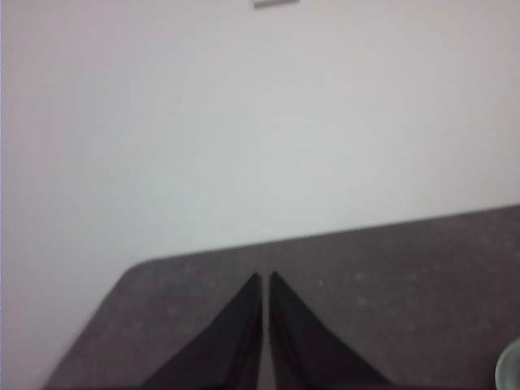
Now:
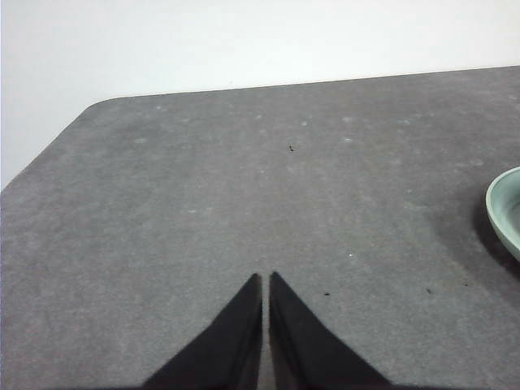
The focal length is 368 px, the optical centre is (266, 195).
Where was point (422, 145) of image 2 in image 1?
[432, 306]
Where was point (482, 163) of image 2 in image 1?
[489, 327]
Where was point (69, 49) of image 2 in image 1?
[112, 222]
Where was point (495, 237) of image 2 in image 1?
out of view
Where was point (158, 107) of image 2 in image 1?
[187, 268]
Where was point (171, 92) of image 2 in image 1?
[198, 250]
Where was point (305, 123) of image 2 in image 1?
[320, 282]
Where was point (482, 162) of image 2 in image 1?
[489, 326]
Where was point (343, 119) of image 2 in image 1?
[355, 276]
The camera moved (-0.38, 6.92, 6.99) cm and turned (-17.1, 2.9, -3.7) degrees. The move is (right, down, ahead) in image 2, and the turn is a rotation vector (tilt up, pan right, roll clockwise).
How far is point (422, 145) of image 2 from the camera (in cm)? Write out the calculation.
Match in image 1: (432, 306)
Lens distortion: small
Corrected for the turn = (432, 306) rotated by (17.1, -2.9, 3.7) degrees = (399, 201)
Parallax in y = 201 - 145 = 56 px
Pixels from centre = 201 - 195 = 6 px
Depth = (focal length * move down - pixels from centre * move ahead) / parallax = (368 * 6.92 - 6 * 6.99) / 56 = (2546.56 - 41.94) / 56 = 2504.62 / 56 = 44.7 cm
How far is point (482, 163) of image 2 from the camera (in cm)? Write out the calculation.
Match in image 1: (489, 327)
Lens distortion: small
Corrected for the turn = (489, 327) rotated by (17.1, -2.9, 3.7) degrees = (447, 222)
Parallax in y = 222 - 163 = 59 px
Pixels from centre = 222 - 195 = 27 px
Depth = (focal length * move down - pixels from centre * move ahead) / parallax = (368 * 6.92 - 27 * 6.99) / 59 = (2546.56 - 188.73) / 59 = 2357.83 / 59 = 40.0 cm
